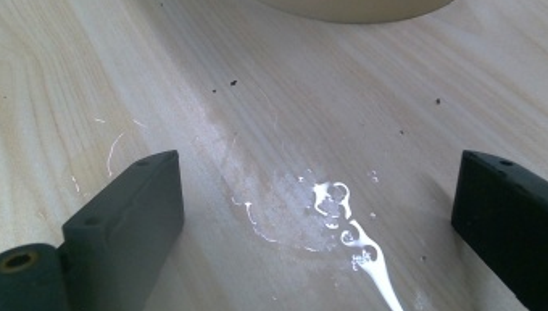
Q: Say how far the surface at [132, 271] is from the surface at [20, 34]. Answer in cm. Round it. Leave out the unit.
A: 13
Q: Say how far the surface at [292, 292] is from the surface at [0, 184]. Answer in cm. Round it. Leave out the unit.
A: 10
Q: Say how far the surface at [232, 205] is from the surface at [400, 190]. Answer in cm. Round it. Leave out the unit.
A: 5
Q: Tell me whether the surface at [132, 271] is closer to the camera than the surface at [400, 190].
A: Yep.
